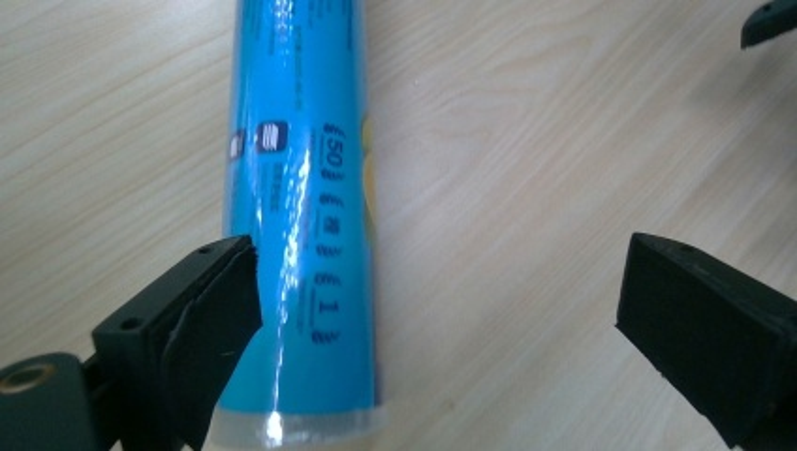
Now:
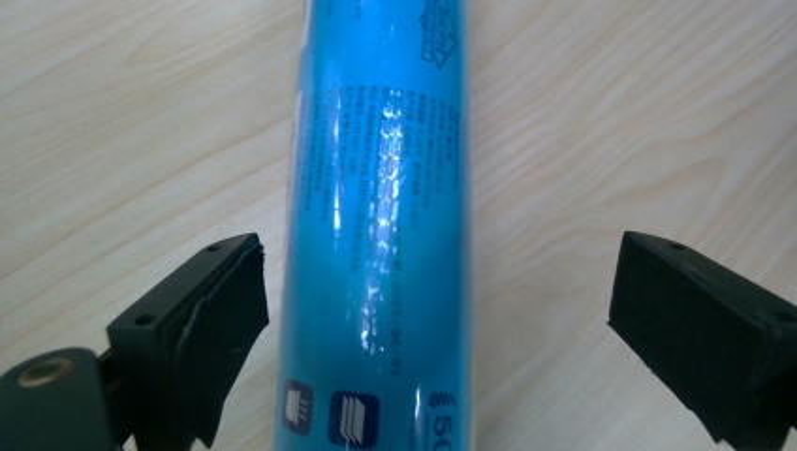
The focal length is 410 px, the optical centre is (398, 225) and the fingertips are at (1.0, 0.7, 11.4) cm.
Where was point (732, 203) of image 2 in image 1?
[600, 67]
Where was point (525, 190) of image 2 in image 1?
[427, 64]
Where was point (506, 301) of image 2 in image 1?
[417, 140]
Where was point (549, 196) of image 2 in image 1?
[448, 67]
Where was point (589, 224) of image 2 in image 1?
[481, 85]
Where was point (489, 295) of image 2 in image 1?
[403, 137]
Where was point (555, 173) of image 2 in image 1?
[451, 51]
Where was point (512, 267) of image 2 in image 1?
[420, 116]
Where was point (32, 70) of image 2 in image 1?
out of view
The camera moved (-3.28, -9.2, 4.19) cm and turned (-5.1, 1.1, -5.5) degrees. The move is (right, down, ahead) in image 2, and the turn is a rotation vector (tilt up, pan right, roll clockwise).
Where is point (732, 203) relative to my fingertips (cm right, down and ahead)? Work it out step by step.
In image 1: (600, 67)
Lens distortion: small
Without the rotation = (600, 67) rotated by (5.1, -1.1, 5.5) degrees = (614, 46)
Shift in y = 46 - 203 = -157 px
Pixels from centre = 46 - 225 = -179 px
Depth = (focal length · move down - pixels from centre · move ahead) / shift = (410 · (-9.2) - (-179) · 4.19) / (-157) = (-3772 - (-750.01)) / (-157) = -3021.99 / (-157) = 19.2 cm
Right of the camera ≈ 15.8 cm
Down from the camera ≈ -1.0 cm
From the fingertips = (right, down, depth) - fingertips = (15.8, -1.0, 19.2) - (1.0, 0.7, 11.4) = (14.8, -1.7, 7.8) cm
Is that point where the fingertips would close? no
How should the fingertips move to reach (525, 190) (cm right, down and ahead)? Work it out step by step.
In image 1: (427, 64)
Lens distortion: small
Without the rotation = (427, 64) rotated by (5.1, -1.1, 5.5) degrees = (438, 24)
Shift in y = 24 - 190 = -166 px
Pixels from centre = 24 - 225 = -201 px
Depth = (focal length · move down - pixels from centre · move ahead) / shift = (410 · (-9.2) - (-201) · 4.19) / (-166) = (-3772 - (-842.19)) / (-166) = -2929.81 / (-166) = 17.6 cm
Right of the camera = (x - centre x) · depth / focal length = (525 - 398) · 17.6 / 410 = 5.5 cm
Down from the camera = (y - centre y) · depth / focal length = (190 - 225) · 17.6 / 410 = -1.5 cm
From the fingertips = (right, down, depth) - fingertips = (5.5, -1.5, 17.6) - (1.0, 0.7, 11.4) = (4.5, -2.2, 6.2) cm
Is that point where the fingertips would close? no
